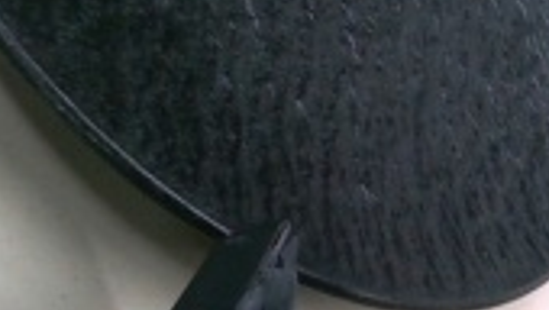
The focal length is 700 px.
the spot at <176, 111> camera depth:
13.0 cm
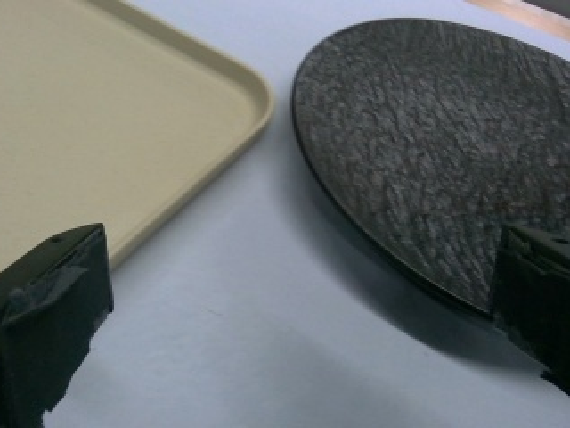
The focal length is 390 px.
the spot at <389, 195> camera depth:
17.1 cm
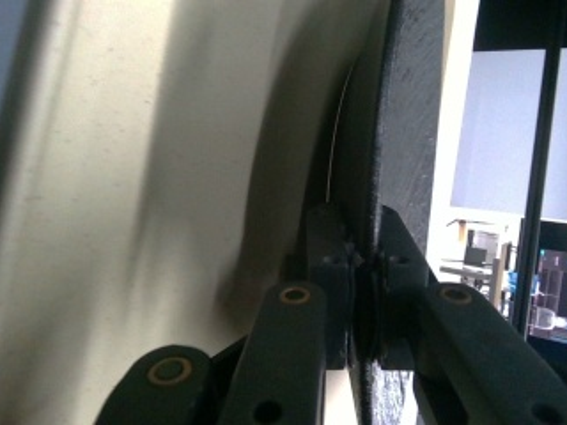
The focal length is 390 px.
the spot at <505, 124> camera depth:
117.6 cm
